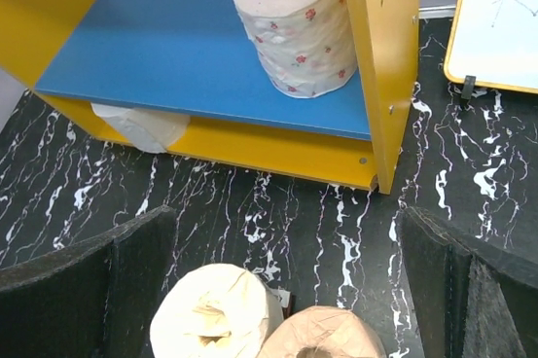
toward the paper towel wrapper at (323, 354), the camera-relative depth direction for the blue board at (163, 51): closer
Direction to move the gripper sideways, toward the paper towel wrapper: right.
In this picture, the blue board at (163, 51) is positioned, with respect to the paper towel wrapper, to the left.
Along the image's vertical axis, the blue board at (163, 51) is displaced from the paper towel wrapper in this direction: up.
